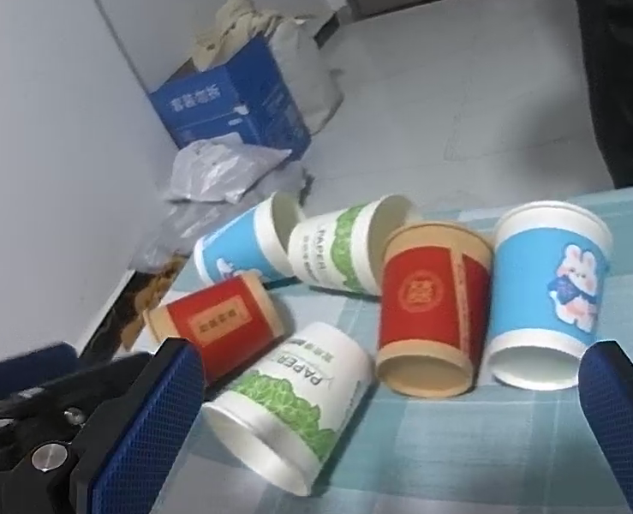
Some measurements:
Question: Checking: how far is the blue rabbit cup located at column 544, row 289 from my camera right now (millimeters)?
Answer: Roughly 231mm

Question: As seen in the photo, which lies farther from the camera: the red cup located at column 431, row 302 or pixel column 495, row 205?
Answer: Pixel column 495, row 205

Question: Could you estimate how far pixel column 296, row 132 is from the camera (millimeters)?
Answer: Roughly 1496mm

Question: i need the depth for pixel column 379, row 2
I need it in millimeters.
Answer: Roughly 2344mm

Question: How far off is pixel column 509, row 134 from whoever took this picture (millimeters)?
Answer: Roughly 1176mm

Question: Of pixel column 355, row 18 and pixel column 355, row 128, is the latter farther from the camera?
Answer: No

